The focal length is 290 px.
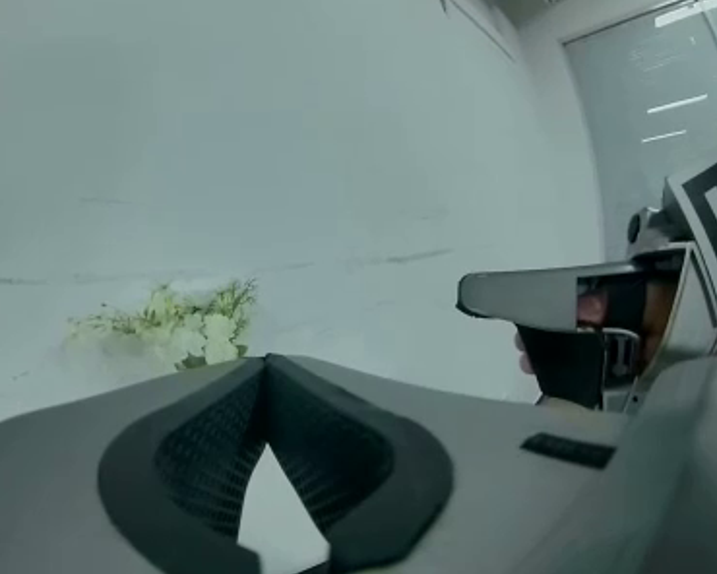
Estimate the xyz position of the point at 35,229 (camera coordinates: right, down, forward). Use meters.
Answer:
(-0.416, -0.047, 0.232)

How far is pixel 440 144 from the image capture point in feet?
2.732

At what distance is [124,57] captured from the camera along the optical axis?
25.7 centimetres

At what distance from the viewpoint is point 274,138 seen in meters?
0.461

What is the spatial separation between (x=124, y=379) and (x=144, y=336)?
13.0 cm

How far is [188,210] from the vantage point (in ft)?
1.240

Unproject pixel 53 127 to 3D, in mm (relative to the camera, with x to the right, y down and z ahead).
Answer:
(-410, -199, 215)

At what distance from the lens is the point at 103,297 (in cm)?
31.2

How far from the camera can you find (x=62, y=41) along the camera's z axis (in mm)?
182

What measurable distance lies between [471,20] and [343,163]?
135.1 cm

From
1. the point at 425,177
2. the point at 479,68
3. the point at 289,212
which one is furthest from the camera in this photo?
the point at 479,68

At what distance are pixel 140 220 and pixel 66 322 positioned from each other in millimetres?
184

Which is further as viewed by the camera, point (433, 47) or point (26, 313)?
point (433, 47)

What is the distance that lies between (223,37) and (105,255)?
1.449ft

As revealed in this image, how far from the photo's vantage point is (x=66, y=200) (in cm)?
25.4

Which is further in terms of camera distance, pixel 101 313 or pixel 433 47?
pixel 433 47

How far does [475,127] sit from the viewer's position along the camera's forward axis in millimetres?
1007

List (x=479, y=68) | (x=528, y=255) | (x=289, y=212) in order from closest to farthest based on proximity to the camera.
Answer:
1. (x=289, y=212)
2. (x=479, y=68)
3. (x=528, y=255)

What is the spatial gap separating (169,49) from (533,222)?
1678 mm

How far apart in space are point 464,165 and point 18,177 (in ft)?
3.676

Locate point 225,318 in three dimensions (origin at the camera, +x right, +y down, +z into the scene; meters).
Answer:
(-0.153, 0.044, 0.329)

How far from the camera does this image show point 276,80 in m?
0.448

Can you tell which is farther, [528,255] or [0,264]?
[528,255]
